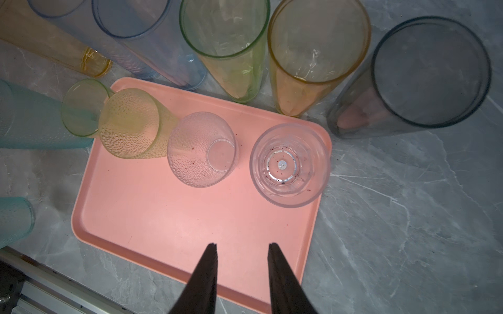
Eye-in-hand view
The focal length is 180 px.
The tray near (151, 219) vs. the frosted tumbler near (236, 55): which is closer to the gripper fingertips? The frosted tumbler
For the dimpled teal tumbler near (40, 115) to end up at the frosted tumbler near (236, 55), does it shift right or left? Right
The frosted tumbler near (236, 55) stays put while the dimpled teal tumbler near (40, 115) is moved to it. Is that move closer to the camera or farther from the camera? Closer
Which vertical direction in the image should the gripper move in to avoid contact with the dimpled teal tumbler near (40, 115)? Down
